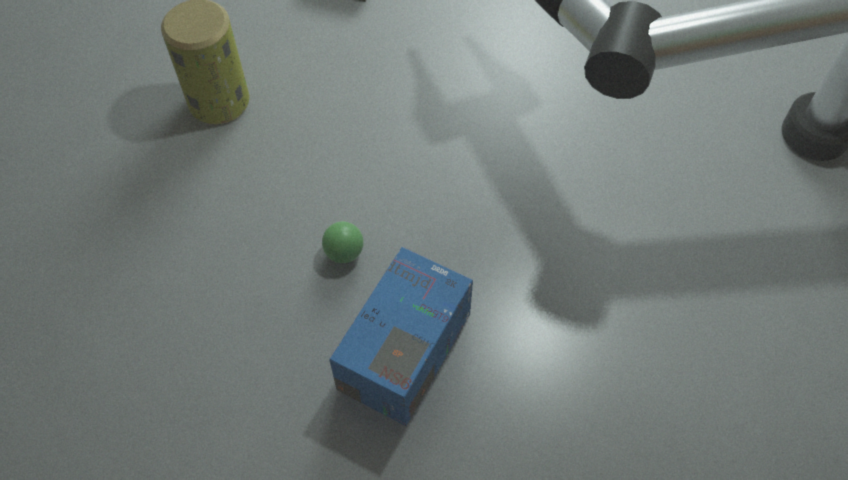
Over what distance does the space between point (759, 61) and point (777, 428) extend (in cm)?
42.6

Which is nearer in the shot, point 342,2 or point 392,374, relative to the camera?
point 392,374

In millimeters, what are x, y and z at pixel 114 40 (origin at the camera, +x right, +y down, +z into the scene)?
(-351, -226, 1023)

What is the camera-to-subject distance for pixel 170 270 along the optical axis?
2.850 feet

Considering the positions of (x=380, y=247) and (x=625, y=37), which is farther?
(x=380, y=247)

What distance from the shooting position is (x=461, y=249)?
0.88m

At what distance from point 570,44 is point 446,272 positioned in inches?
14.45

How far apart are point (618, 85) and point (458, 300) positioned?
22.2 cm

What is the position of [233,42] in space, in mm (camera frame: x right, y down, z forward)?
(-189, -196, 893)

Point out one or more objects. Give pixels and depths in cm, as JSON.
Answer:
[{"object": "ball", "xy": [342, 242], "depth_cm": 84.0}, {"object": "can", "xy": [206, 60], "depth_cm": 87.3}]

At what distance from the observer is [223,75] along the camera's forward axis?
0.90 metres

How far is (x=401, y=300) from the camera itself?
0.77m

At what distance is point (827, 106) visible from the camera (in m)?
0.88

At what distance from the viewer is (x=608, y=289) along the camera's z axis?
2.805 feet

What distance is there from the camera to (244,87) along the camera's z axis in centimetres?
94.7

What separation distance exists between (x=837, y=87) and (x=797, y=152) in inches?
3.54

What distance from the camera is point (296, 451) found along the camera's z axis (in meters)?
0.78

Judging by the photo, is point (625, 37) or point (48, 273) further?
point (48, 273)
